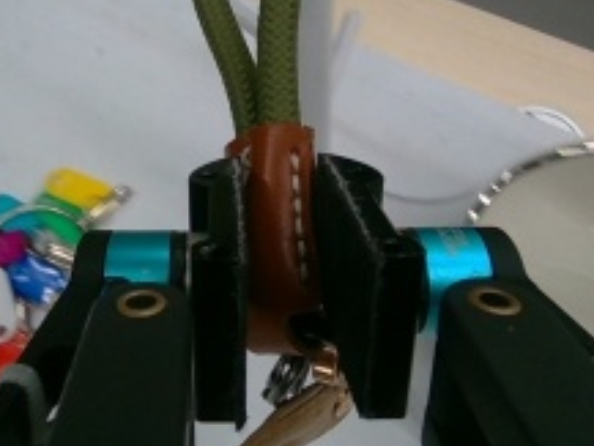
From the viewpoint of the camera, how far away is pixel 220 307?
79mm

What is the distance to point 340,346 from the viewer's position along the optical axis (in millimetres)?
95

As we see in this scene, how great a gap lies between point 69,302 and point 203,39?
14.06 inches

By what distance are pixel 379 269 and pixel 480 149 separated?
30.4 centimetres

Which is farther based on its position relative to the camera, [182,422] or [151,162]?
[151,162]

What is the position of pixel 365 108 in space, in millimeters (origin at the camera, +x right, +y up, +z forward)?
(42, 72, 378)

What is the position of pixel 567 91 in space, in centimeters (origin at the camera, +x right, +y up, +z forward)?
(17.1, 8.5, 39.9)

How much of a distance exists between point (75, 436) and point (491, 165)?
0.339 m

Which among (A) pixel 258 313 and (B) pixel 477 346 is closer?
(B) pixel 477 346

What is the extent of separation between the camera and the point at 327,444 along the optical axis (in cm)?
30.3

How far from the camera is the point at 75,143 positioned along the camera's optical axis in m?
0.375

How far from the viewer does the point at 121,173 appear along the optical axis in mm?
366

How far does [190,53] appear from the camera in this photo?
401 millimetres

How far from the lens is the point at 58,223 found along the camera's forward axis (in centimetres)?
34.3

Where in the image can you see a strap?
(277, 228)

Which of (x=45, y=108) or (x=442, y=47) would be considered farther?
(x=442, y=47)

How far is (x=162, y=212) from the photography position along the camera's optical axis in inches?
13.95

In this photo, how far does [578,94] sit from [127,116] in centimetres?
29.0
